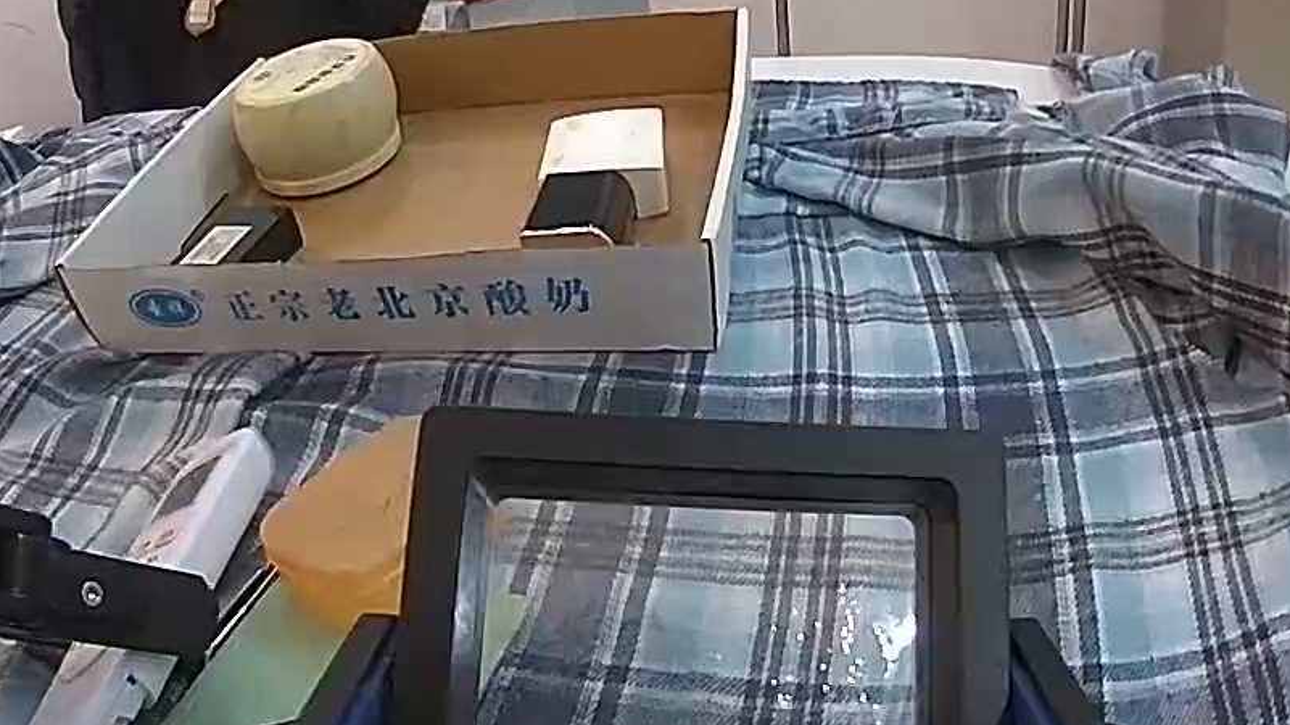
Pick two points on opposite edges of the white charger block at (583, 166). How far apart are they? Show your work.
Physical size: about 4.4 cm
Opposite edges: (541, 170), (663, 161)
Apparent size = sqrt((663 - 541)^2 + (170 - 161)^2) = 122 px
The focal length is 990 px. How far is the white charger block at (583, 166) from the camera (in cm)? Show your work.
Distance from the camera = focal length * physical size / apparent size = 990 * 4.4 / 122 = 35.7 cm
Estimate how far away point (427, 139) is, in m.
0.42
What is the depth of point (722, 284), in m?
0.29
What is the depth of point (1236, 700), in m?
0.18
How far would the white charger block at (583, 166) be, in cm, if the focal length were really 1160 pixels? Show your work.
Distance from the camera = focal length * physical size / apparent size = 1160 * 4.4 / 122 = 41.8 cm
